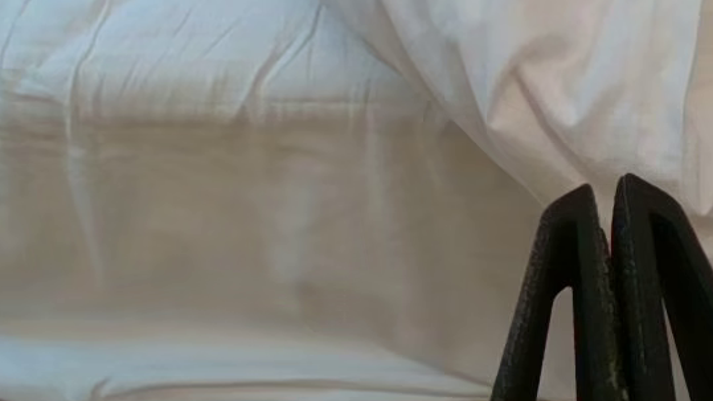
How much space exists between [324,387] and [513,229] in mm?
187

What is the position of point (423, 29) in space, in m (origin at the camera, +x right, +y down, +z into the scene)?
(0.023, -0.057, 0.299)

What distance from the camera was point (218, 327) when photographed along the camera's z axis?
1.967ft

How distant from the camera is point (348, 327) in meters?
0.553

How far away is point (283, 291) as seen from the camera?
0.556 meters

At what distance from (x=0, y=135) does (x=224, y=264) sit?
14.1cm

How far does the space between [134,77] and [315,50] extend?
0.100m

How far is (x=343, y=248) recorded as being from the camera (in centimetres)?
50.9

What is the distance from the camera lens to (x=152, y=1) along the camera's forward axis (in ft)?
1.676

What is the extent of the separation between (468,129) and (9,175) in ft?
1.191

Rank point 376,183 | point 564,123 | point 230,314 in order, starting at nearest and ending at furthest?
point 564,123 < point 376,183 < point 230,314

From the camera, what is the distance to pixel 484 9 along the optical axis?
273mm

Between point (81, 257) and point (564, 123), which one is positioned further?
point (81, 257)

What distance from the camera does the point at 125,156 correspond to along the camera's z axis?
523mm

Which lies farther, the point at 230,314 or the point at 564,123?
the point at 230,314

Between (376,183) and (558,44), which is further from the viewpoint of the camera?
(376,183)

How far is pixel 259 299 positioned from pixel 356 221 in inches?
4.40

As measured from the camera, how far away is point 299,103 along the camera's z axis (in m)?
0.462

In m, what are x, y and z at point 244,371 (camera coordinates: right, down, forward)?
(-0.072, 0.114, 0.595)

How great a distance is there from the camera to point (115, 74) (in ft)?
1.628

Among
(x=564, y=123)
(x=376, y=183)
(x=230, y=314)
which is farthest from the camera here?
(x=230, y=314)

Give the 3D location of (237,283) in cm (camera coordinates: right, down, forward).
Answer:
(-7.2, 5.3, 56.7)

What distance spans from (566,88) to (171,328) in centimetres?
42.1
